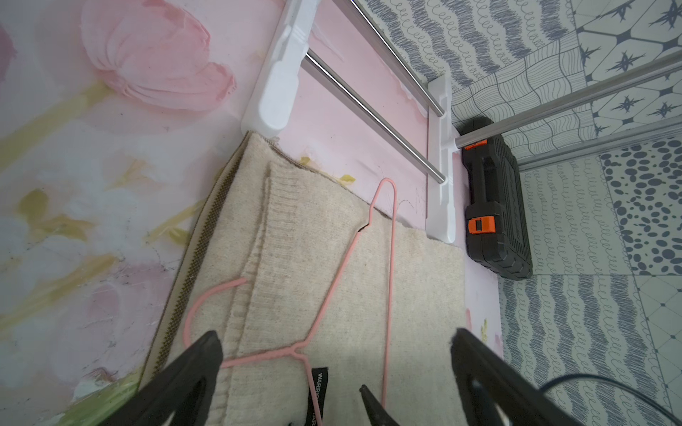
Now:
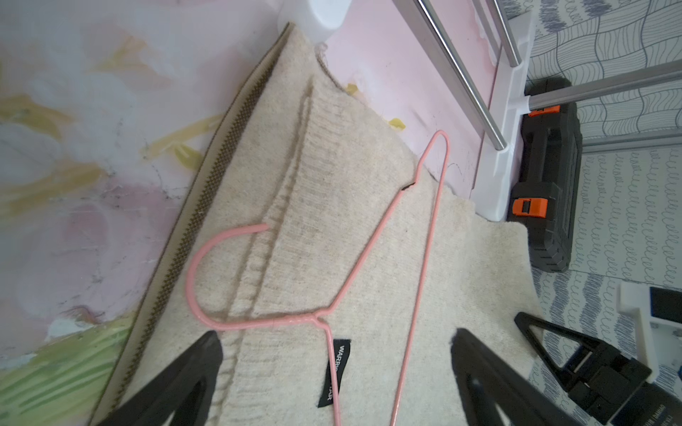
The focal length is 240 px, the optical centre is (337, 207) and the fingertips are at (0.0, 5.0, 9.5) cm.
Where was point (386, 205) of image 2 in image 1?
[345, 246]
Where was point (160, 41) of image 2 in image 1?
[155, 157]
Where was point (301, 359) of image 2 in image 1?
[284, 389]
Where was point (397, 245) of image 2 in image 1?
[359, 278]
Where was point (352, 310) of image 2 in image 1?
[326, 340]
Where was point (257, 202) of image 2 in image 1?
[235, 262]
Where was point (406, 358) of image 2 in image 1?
[385, 379]
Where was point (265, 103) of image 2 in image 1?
[235, 189]
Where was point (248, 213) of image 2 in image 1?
[229, 272]
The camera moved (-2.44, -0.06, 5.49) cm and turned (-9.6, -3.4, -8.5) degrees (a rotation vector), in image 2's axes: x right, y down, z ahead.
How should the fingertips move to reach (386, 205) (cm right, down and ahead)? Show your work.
Same point in image 1: (345, 246)
Lens distortion: small
Corrected for the turn = (345, 246) rotated by (9.6, 3.4, 8.5) degrees = (356, 207)
Disparity in x = 356 - 386 = -30 px
Pixels from centre = 356 - 337 = 19 px
Depth = (focal length * move right - pixels from centre * move ahead) / disparity = (240 * (-2.44) - 19 * 5.49) / (-30) = (-585.6 - 104.31) / (-30) = -689.91 / (-30) = 23.0 cm
Right of the camera = (x - centre x) * depth / focal length = (386 - 337) * 23.0 / 240 = 4.7 cm
Down from the camera = (y - centre y) * depth / focal length = (205 - 207) * 23.0 / 240 = -0.2 cm
Offset = (right, down, depth) - fingertips = (4.7, -0.2, 23.0) - (0.0, 5.0, 9.5) = (4.7, -5.2, 13.5) cm
Is that point where the fingertips would close? no
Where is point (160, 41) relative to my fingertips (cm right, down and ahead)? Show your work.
Same point in image 1: (155, 157)
Lens distortion: small, but non-square pixels can throw off triangulation
Depth by eye ~ 13.9 cm
Right of the camera ~ -10.3 cm
Down from the camera ~ -9.1 cm
Offset = (right, down, depth) - fingertips = (-10.3, -9.1, 13.9) - (0.0, 5.0, 9.5) = (-10.3, -14.1, 4.4) cm
Is that point where the fingertips would close? no
